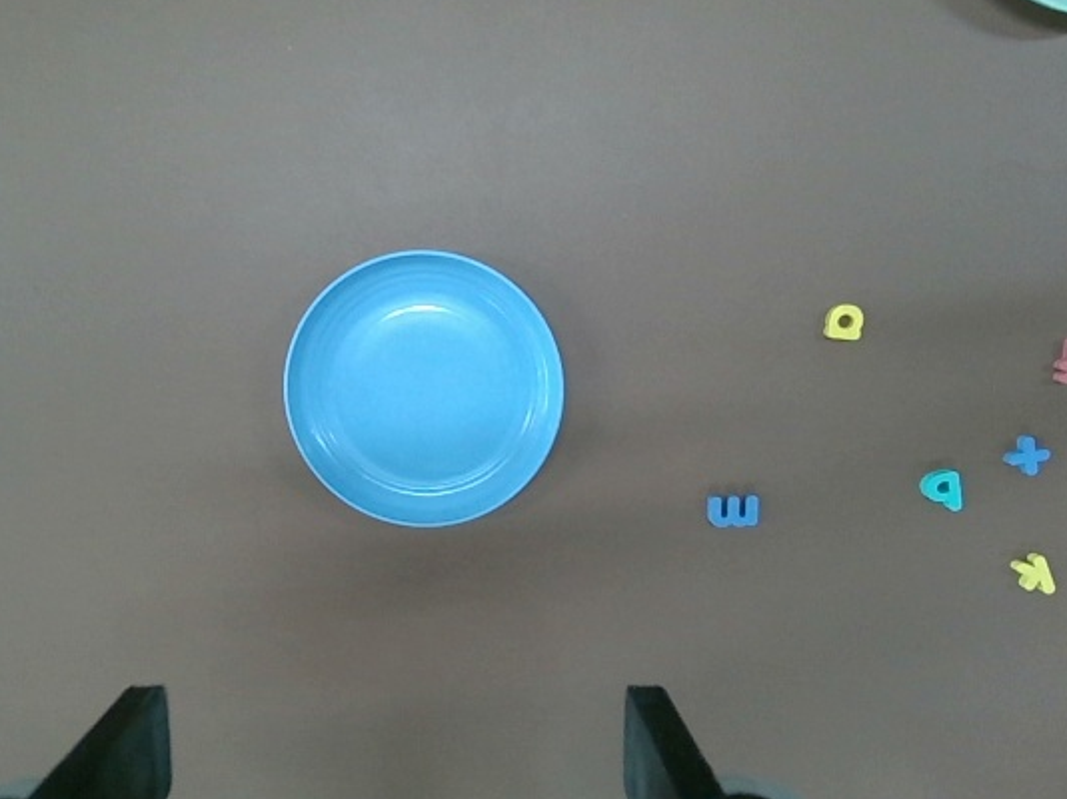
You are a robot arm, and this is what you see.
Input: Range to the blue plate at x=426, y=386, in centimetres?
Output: 56.5 cm
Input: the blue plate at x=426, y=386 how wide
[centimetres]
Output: 19.6 cm
